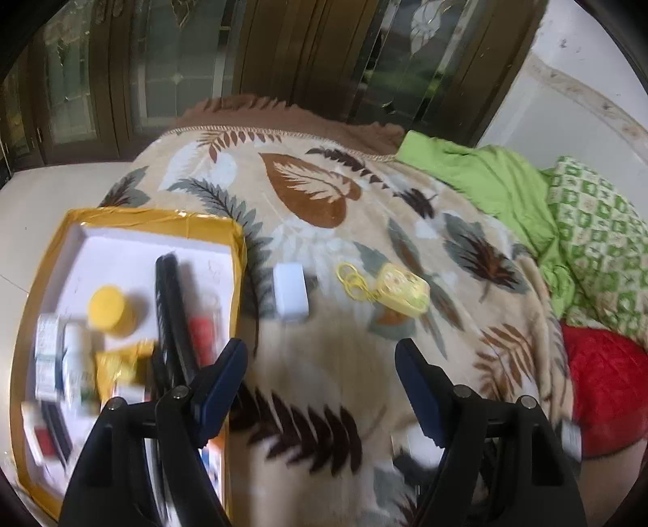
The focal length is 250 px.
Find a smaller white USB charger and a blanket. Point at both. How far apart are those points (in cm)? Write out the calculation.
Smaller white USB charger: pixel (290, 298), depth: about 20.6 cm
Blanket: pixel (324, 385), depth: about 19.9 cm
Gap across the image: about 8.0 cm
Depth gap = 20.6 - 19.9 = 0.7 cm
Distance = sqrt(gap across the image^2 + depth gap^2) = sqrt(8.0^2 + 0.7^2) = 8.0 cm
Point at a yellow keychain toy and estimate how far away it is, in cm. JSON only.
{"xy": [401, 288], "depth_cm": 25.7}
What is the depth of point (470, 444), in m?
0.049
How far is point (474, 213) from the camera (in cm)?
35.9
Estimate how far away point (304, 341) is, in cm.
21.6
